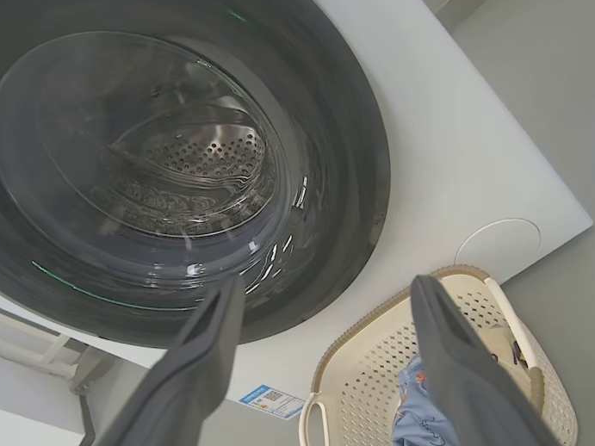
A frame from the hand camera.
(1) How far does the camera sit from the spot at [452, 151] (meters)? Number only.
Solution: 0.447
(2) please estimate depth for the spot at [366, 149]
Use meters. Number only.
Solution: 0.389
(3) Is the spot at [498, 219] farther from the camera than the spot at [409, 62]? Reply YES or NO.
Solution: YES
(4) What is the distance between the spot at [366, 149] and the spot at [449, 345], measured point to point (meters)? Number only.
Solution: 0.324
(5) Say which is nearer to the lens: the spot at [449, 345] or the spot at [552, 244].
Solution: spot at [449, 345]
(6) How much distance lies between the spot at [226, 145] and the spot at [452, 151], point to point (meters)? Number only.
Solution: 0.245
